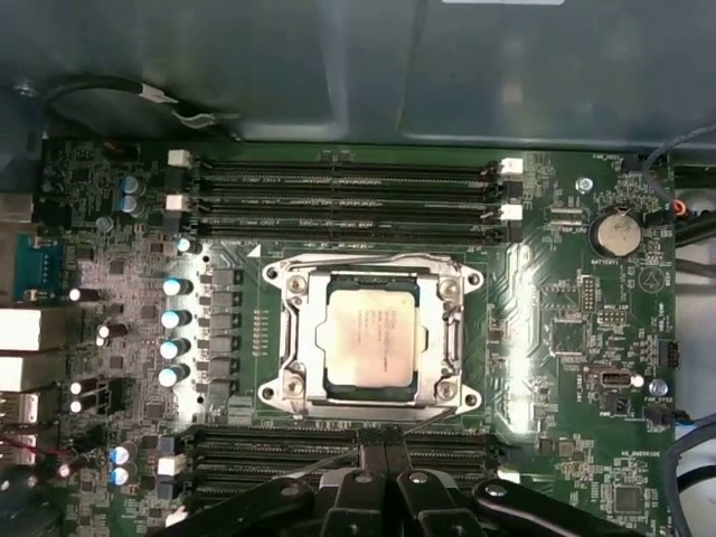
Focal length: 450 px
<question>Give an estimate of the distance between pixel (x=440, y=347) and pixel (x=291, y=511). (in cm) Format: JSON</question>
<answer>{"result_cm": 11.7}</answer>
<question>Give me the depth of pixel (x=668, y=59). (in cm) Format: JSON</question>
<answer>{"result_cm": 13.5}</answer>
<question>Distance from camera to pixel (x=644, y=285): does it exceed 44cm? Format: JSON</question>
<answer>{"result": false}</answer>
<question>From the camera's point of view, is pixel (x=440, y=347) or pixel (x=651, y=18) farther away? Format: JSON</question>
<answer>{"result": "pixel (x=440, y=347)"}</answer>
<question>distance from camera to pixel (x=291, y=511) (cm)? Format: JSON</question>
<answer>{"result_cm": 9.7}</answer>
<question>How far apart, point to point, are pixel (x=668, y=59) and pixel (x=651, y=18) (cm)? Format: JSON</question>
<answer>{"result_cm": 2.7}</answer>
